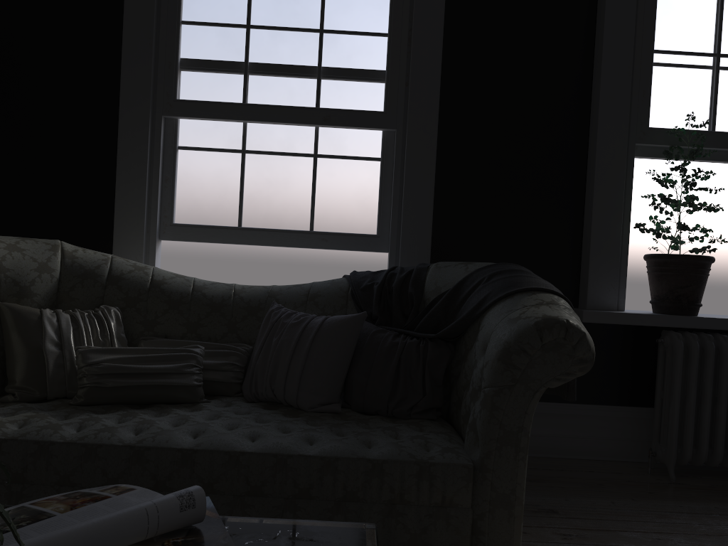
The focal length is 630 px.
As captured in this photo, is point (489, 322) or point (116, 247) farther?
point (116, 247)

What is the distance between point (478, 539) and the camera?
85.7 inches

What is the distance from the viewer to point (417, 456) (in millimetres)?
2202

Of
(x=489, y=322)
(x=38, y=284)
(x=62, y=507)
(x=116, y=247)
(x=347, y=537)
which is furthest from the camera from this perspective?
(x=116, y=247)

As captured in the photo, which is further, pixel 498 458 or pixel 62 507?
pixel 498 458

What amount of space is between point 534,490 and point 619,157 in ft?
6.40

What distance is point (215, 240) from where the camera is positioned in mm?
3736

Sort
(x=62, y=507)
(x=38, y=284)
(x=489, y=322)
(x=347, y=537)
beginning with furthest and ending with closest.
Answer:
(x=38, y=284), (x=489, y=322), (x=347, y=537), (x=62, y=507)

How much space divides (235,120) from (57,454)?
7.16 feet

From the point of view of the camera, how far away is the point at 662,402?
3.59 metres

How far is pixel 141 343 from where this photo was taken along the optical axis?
2.98 metres

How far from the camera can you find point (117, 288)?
3.09m

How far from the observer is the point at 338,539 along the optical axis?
1.16m

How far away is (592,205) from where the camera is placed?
3.69m

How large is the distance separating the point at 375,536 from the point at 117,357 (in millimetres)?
1807

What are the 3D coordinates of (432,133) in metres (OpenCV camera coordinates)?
(0.40, -0.88, 3.66)

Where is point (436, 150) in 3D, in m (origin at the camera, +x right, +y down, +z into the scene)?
(0.42, -0.79, 3.66)

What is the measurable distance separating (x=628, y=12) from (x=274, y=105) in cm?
213

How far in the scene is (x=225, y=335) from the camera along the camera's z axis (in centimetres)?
309

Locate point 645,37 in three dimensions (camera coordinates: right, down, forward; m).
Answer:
(1.65, -1.45, 3.69)

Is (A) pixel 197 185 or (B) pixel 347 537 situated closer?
(B) pixel 347 537

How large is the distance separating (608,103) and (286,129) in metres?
1.89

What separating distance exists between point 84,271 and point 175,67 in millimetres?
1362
